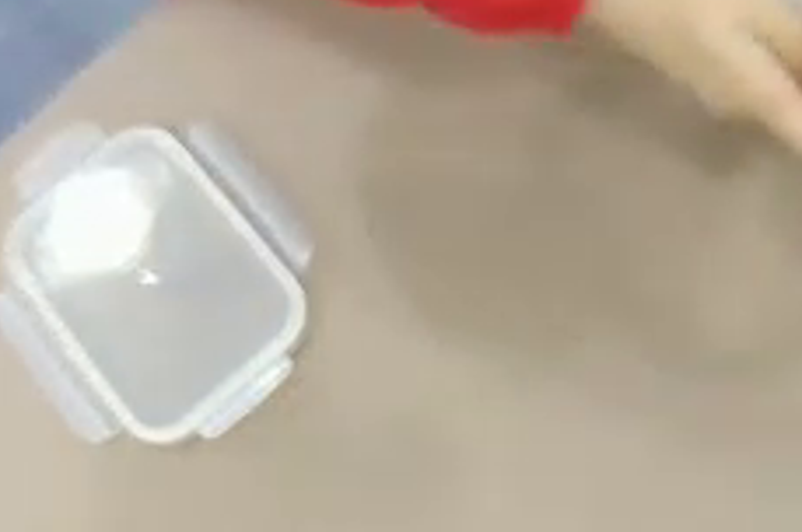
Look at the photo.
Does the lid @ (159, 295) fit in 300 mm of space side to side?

Yes

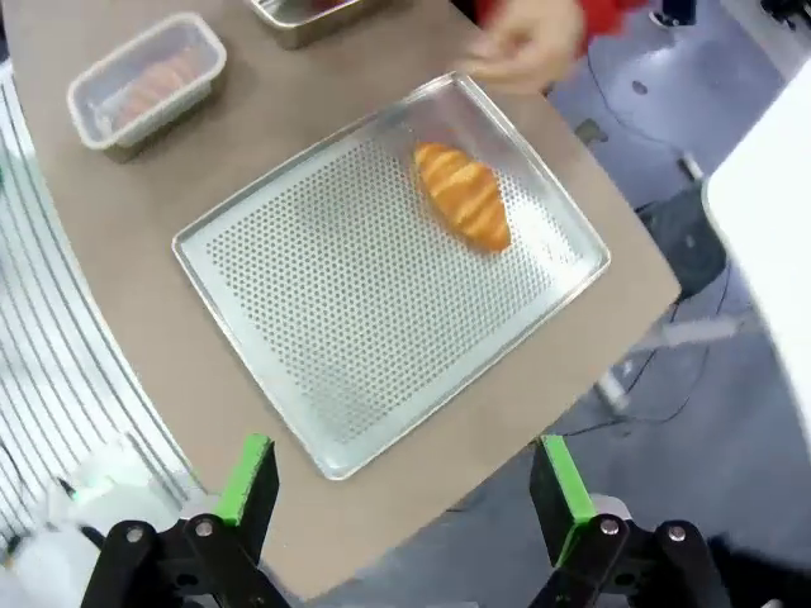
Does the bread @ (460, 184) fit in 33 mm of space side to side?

No

